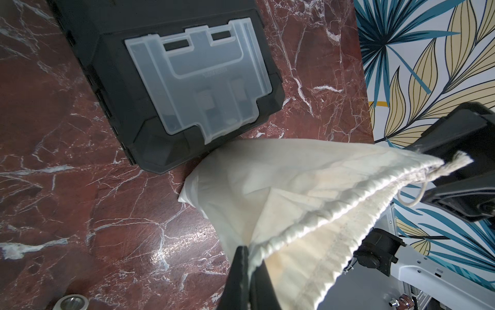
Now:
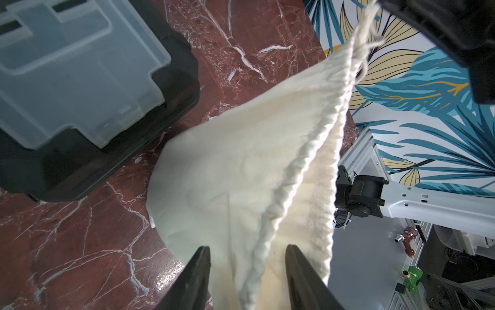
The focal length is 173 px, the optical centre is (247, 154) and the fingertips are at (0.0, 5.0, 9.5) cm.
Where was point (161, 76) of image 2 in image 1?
[262, 103]
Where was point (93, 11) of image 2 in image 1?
[231, 42]
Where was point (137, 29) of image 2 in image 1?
[257, 63]
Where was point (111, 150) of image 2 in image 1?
[206, 146]
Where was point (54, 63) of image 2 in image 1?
[202, 76]
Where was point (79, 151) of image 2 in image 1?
[197, 143]
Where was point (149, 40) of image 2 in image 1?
[262, 73]
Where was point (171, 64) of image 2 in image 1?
[270, 94]
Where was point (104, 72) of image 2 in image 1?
[229, 90]
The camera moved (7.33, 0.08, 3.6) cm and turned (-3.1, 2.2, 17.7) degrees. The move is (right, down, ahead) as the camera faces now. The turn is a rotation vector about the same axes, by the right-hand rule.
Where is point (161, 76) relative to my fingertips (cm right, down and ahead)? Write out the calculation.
Same point in image 1: (262, 103)
Lens distortion: small
Without the rotation = (262, 103) rotated by (3.1, -2.2, -17.7) degrees = (238, 92)
Disparity in x = 238 - 161 = 77 px
Pixels from centre = 238 - 247 = -9 px
Depth = (focal length * move right - pixels from centre * move ahead) / disparity = (173 * 7.33 - (-9) * 3.6) / 77 = (1268.09 - (-32.4)) / 77 = 1300.49 / 77 = 16.9 cm
Right of the camera ≈ -8.4 cm
Down from the camera ≈ -7.1 cm
From the fingertips = (right, down, depth) - fingertips = (-8.4, -7.1, 16.9) - (0.0, 5.0, 9.5) = (-8.4, -12.1, 7.4) cm
Between the fingers? no
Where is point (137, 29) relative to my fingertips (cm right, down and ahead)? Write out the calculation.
Same point in image 1: (257, 63)
Lens distortion: small
Without the rotation = (257, 63) rotated by (3.1, -2.2, -17.7) degrees = (220, 53)
Disparity in x = 220 - 137 = 83 px
Pixels from centre = 220 - 247 = -27 px
Depth = (focal length * move right - pixels from centre * move ahead) / disparity = (173 * 7.33 - (-27) * 3.6) / 83 = (1268.09 - (-97.2)) / 83 = 1365.29 / 83 = 16.4 cm
Right of the camera ≈ -10.4 cm
Down from the camera ≈ -11.1 cm
From the fingertips = (right, down, depth) - fingertips = (-10.4, -11.1, 16.4) - (0.0, 5.0, 9.5) = (-10.4, -16.1, 6.9) cm
Between the fingers? no
